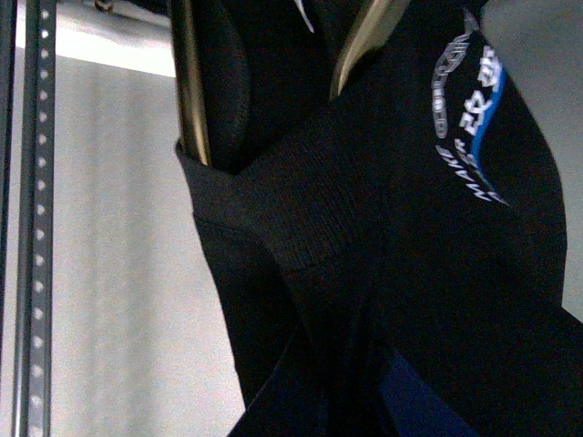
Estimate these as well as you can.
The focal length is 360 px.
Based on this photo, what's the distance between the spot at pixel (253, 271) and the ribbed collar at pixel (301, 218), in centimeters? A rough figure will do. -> roughly 3 cm
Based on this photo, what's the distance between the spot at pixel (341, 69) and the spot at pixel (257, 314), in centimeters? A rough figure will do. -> roughly 7 cm
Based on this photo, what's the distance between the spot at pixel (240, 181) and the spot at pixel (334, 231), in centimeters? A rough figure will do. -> roughly 2 cm
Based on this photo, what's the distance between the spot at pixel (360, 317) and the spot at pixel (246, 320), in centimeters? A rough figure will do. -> roughly 4 cm
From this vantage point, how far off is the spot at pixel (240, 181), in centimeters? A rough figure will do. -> roughly 7 cm
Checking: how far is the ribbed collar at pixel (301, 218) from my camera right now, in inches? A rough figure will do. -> roughly 3 in
